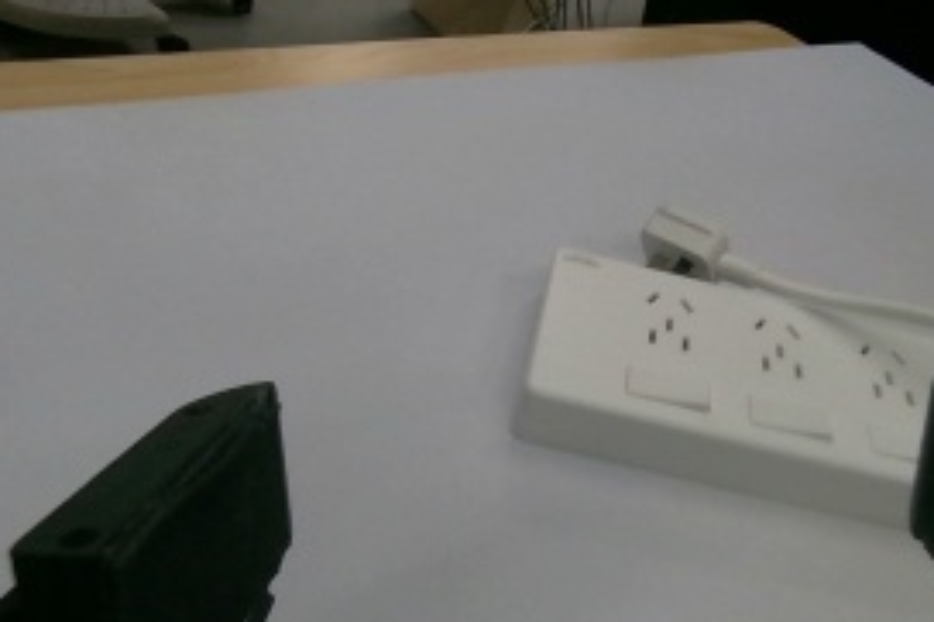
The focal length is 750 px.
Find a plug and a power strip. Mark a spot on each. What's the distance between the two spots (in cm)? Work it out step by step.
Plug: at (685, 242), depth ≈ 31.6 cm
Power strip: at (726, 390), depth ≈ 26.5 cm
Difference across the image ≈ 6.1 cm
Depth difference = 31.6 − 26.5 = 5.1 cm
Total distance = √(difference across the image² + depth difference²) = √(6.1² + 5.1²) = 8.0 cm
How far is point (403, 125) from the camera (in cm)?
40.6
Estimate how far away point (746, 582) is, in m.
0.237
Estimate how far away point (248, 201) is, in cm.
33.3
